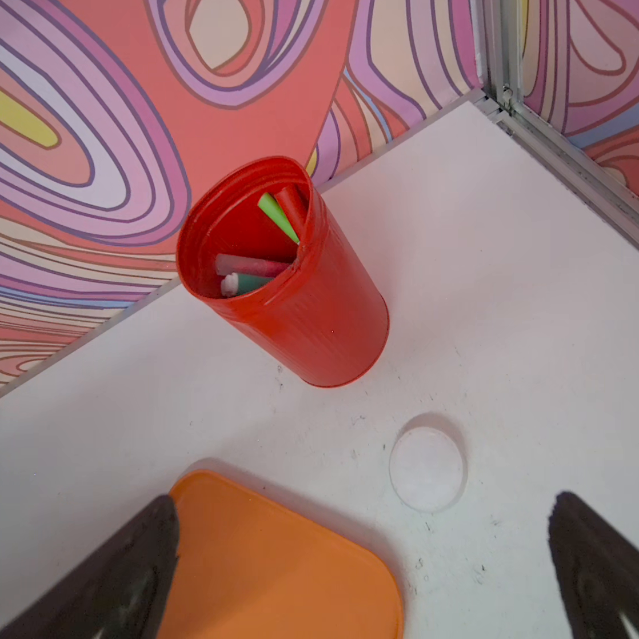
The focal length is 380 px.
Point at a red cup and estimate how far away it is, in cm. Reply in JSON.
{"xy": [315, 317], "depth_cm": 25.8}
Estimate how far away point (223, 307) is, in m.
0.226
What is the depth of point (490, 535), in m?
0.255
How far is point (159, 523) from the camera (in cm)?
8.6
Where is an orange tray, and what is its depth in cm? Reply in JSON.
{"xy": [273, 576], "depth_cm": 28.6}
